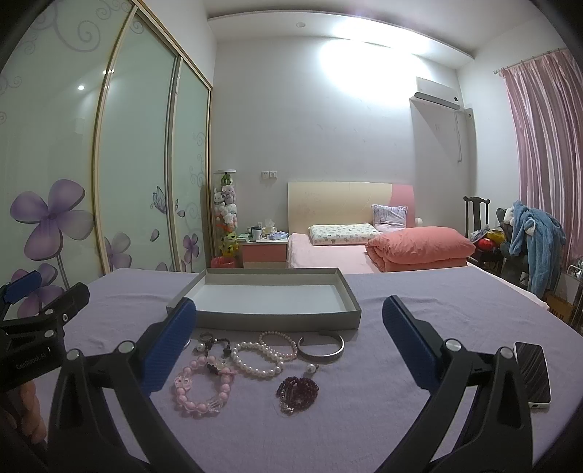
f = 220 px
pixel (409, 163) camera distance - 233 cm
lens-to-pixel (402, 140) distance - 228 cm
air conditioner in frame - yes
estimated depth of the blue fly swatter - not in view
